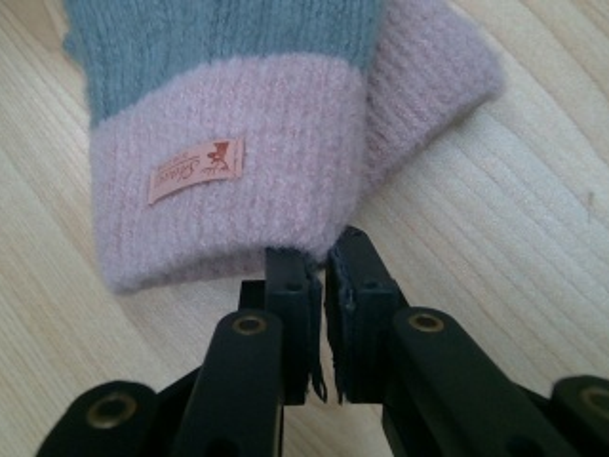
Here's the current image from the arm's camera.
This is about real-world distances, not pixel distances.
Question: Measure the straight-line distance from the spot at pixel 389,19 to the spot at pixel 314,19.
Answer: Roughly 0.030 metres in a straight line.

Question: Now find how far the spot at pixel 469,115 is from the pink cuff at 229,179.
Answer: Roughly 0.087 metres.

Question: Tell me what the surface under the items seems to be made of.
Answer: It seems to be made of light-colored wood or a wood-look material.

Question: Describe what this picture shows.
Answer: A black robotic gripper is at the edge of a knitted blue and pink item, possibly a pair of gloves, lying on a pale wood-grain surface.

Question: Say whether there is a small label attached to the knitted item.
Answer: Yes, there is a small label on it.

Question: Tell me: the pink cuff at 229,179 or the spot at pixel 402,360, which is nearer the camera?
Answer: The spot at pixel 402,360 is closer.

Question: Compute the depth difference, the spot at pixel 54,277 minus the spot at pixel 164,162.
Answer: 0.044 metres behind.

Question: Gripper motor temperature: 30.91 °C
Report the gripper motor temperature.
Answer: 30.91 °C

